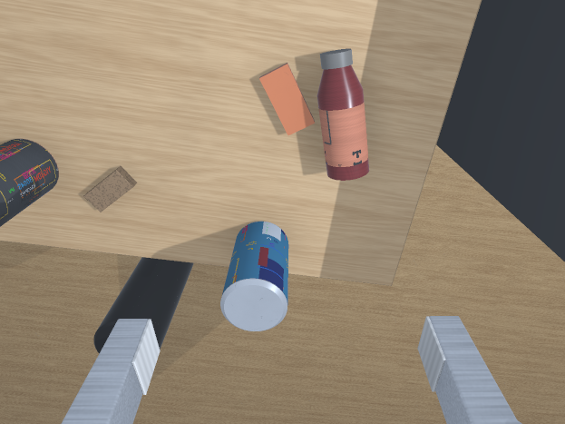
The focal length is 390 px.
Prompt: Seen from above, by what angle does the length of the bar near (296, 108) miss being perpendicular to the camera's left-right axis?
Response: 29 deg

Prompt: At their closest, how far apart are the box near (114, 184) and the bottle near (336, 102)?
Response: 21.8 cm

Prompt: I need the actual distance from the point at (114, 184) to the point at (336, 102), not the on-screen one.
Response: 26.2 cm

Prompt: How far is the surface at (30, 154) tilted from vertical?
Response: 0 deg

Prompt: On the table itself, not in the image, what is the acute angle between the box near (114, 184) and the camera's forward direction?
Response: 51 deg

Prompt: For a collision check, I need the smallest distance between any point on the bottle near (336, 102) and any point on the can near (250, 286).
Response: 9.3 cm

